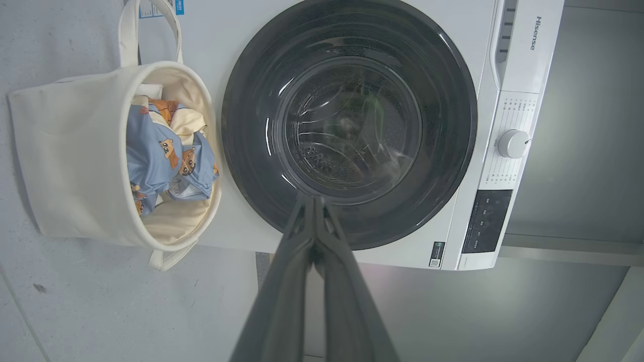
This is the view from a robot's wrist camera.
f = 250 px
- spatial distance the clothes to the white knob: 598 millimetres.
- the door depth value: 517 millimetres.
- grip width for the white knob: 52 millimetres.
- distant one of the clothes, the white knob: The white knob.
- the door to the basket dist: 452 millimetres.
